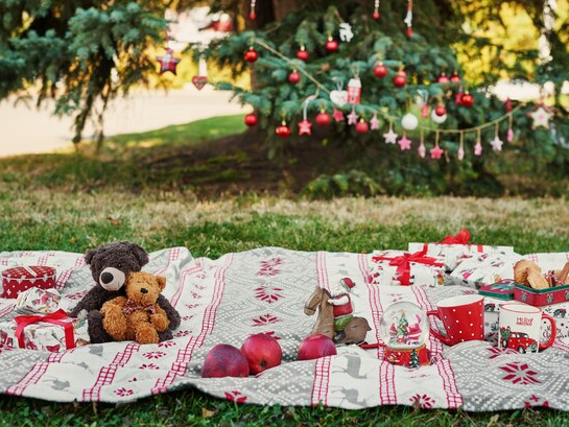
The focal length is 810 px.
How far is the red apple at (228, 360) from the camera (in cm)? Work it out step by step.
Edge pixels: (201, 367), (249, 367)
Physical size ≈ 18.5 cm
Size in pixels = 249 − 201 = 48 px
Distance = focal length × physical size ÷ size in pixels = 810 × 18.5 ÷ 48 = 312.2 cm
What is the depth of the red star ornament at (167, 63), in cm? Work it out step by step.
Edge pixels: (168, 47), (168, 71)
Physical size ≈ 17.4 cm
Size in pixels = 71 − 47 = 24 px
Distance = focal length × physical size ÷ size in pixels = 810 × 17.4 ÷ 24 = 587.2 cm
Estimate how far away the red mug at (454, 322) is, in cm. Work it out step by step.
Edge pixels: (427, 314), (484, 314)
Physical size ≈ 24.8 cm
Size in pixels = 484 − 427 = 57 px
Distance = focal length × physical size ÷ size in pixels = 810 × 24.8 ÷ 57 = 352.4 cm
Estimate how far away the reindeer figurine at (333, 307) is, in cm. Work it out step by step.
Edge pixels: (341, 279), (361, 344)
Physical size ≈ 28.9 cm
Size in pixels = √((361 − 341)² + (344 − 279)²) = 68 px
Distance = focal length × physical size ÷ size in pixels = 810 × 28.9 ÷ 68 = 344.2 cm
